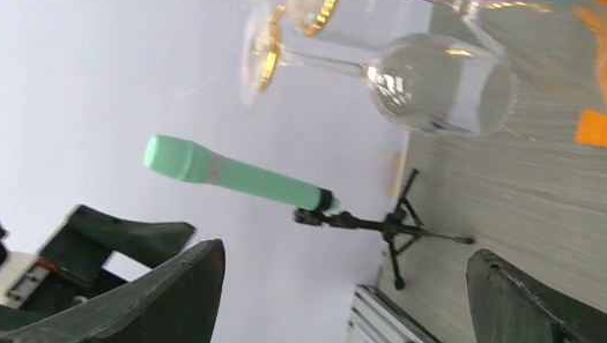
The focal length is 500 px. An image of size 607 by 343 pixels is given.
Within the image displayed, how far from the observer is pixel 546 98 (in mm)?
534

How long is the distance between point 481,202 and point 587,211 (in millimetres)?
166

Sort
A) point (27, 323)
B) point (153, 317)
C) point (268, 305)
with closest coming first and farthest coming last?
point (153, 317)
point (27, 323)
point (268, 305)

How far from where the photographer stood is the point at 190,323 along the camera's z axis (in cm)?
12.0

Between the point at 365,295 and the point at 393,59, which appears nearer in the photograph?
the point at 393,59

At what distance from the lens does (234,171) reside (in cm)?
55.7

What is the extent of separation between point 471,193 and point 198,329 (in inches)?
22.43

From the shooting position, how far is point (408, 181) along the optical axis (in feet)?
2.540

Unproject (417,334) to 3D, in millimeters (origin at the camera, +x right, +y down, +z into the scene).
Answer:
(168, 239, 709)

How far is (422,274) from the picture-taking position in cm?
72.6

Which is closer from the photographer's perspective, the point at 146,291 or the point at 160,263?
the point at 146,291

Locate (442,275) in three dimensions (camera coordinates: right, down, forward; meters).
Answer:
(0.194, 0.145, 0.674)

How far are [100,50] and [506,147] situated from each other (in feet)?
1.913

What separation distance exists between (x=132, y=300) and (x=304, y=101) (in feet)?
2.537

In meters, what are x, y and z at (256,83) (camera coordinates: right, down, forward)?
(-0.028, -0.054, 0.319)

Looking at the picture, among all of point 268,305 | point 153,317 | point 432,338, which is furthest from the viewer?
point 268,305

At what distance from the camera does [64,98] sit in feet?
2.477

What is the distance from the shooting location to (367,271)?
36.84 inches

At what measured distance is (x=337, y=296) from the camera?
3.037ft

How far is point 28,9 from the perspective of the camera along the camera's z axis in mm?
728

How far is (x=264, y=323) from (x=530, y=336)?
2.766ft

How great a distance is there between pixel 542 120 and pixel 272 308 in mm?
568

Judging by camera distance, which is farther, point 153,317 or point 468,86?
point 468,86
